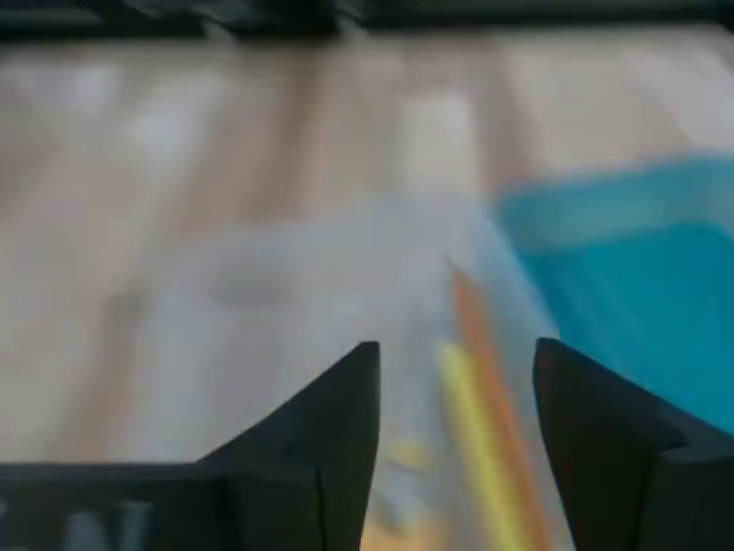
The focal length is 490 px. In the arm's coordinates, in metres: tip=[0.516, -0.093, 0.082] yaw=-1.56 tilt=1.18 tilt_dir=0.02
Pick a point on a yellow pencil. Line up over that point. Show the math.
Yellow pencil: pixel (473, 436)
Spot straight below the gripper: (443, 510)
Gap right in the image: about 0.012 m
Gap up in the image: about 0.025 m
Image right, in the arm's axes = (cos(yaw), sin(yaw)) = (cos(-1.56), sin(-1.56)) = (0.011, -1.000)
Image up, in the arm's axes = (-sin(yaw), cos(yaw)) = (1.000, 0.011)
Move = gap right * image right + gap up * image up = 0.012 * (0.011, -1.000) + 0.025 * (1.000, 0.011) = (0.025, -0.012) m
Target = tip + move = (0.516, -0.093) + (0.025, -0.012) = (0.541, -0.105) m
Distance to move = sqrt(0.025^2 + (-0.012)^2) = 0.028 m
Lined up before moving (within 0.02 m)? 0.028 >= 0.02, so no
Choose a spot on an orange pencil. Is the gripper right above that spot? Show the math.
Orange pencil: pixel (467, 312)
Spot straight below the gripper: (443, 510)
Gap right in the image: about 0.015 m
Gap up in the image: about 0.084 m
Image right, in the arm's axes = (cos(yaw), sin(yaw)) = (cos(-1.56), sin(-1.56)) = (0.011, -1.000)
Image up, in the arm's axes = (-sin(yaw), cos(yaw)) = (1.000, 0.011)
Move = gap right * image right + gap up * image up = 0.015 * (0.011, -1.000) + 0.084 * (1.000, 0.011) = (0.084, -0.014) m
Target = tip + move = (0.516, -0.093) + (0.084, -0.014) = (0.600, -0.107) m
Distance to move = sqrt(0.084^2 + (-0.014)^2) = 0.085 m
Lined up (within 0.02 m)? 0.085 >= 0.02, so no
